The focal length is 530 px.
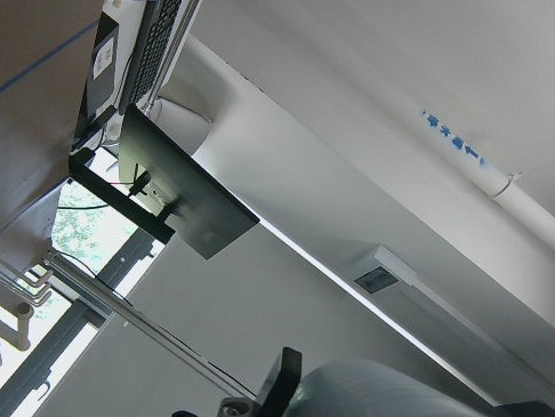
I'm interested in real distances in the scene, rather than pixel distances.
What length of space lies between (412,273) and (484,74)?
3.264ft

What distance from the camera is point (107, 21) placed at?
84.7cm

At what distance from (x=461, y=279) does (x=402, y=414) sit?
253.4 cm

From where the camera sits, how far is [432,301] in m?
2.678

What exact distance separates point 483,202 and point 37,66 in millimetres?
2350

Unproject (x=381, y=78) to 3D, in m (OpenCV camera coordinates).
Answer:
(0.463, -0.578, 2.423)

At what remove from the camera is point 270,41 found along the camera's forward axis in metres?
2.442

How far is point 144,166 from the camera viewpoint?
1.104 metres

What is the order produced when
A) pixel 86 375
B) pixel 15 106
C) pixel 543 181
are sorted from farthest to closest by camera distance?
1. pixel 543 181
2. pixel 86 375
3. pixel 15 106

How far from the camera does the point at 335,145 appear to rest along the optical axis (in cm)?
237.3

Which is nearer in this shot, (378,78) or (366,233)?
(378,78)

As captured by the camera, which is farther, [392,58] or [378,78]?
[392,58]

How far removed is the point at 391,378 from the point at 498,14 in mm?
2507

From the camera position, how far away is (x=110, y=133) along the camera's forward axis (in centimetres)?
146.2

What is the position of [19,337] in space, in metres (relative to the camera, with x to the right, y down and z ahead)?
(-0.341, 0.171, 0.680)

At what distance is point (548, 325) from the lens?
249.3cm

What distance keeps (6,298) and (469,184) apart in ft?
7.857

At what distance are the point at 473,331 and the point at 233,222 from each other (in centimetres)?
207.8

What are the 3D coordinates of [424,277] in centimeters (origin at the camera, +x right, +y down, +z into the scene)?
(72.4, 34.0, 265.9)

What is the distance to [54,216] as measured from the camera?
3.710ft

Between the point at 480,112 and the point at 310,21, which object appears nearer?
the point at 310,21

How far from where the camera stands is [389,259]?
2633mm

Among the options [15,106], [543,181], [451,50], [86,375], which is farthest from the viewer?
[543,181]
